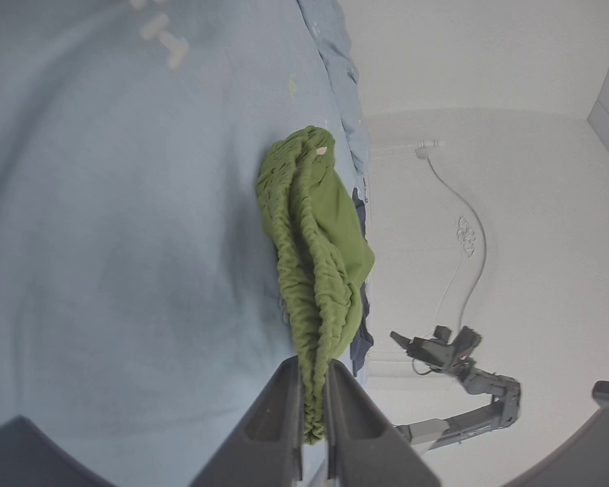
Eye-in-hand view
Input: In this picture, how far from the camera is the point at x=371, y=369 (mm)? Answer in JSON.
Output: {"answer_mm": 854}
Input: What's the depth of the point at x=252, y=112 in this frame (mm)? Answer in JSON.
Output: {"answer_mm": 167}
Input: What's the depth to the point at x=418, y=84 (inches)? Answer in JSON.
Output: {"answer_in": 51.0}
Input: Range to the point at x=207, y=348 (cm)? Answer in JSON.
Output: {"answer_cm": 11.1}
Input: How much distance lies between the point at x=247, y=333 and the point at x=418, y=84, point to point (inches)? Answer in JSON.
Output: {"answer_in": 77.8}
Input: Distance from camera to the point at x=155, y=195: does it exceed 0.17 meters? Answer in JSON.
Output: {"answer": false}
